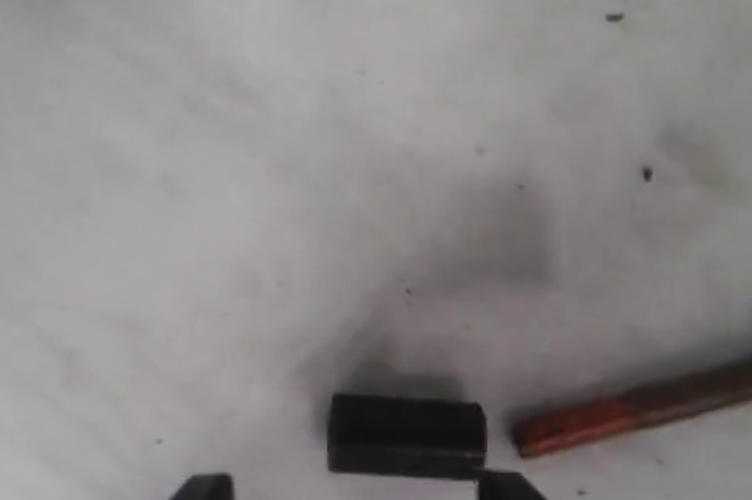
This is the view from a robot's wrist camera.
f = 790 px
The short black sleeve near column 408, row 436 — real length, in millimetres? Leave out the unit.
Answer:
35
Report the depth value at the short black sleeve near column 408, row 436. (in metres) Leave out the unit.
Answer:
0.174
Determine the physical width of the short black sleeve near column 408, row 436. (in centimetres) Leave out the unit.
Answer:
1.7
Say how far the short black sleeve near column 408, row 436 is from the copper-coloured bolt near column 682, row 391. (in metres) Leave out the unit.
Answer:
0.067
